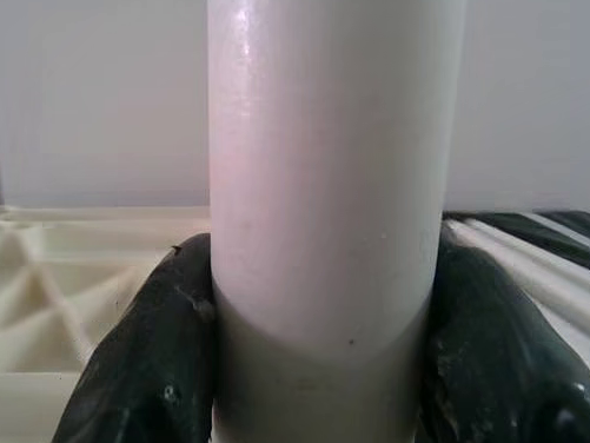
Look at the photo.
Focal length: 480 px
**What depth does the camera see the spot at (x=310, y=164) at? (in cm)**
6.1 cm

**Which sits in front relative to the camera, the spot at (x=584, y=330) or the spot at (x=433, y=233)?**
the spot at (x=433, y=233)

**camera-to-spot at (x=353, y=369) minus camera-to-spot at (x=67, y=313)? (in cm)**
-24.8 cm

